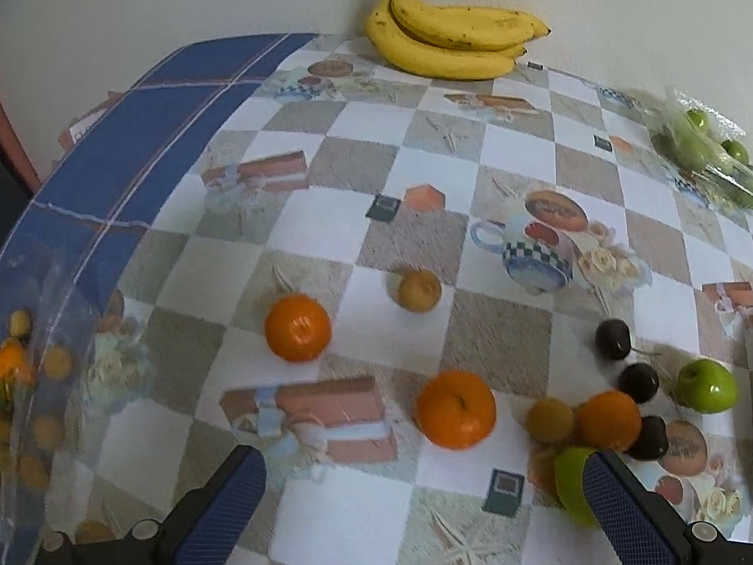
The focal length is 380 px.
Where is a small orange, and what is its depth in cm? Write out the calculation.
Pixel: (298, 326)
Edges: (283, 358), (313, 299)
Span in pixels = √((313 - 283)² + (358 - 299)²) = 66 px
Actual span ≈ 3.6 cm
Distance = focal length · actual span / span in pixels = 380 · 3.6 / 66 = 20.7 cm
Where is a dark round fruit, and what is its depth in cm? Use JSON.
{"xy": [640, 382], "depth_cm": 20.8}
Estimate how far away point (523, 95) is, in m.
0.354
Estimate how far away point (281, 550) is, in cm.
17.1
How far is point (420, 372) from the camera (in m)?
0.219
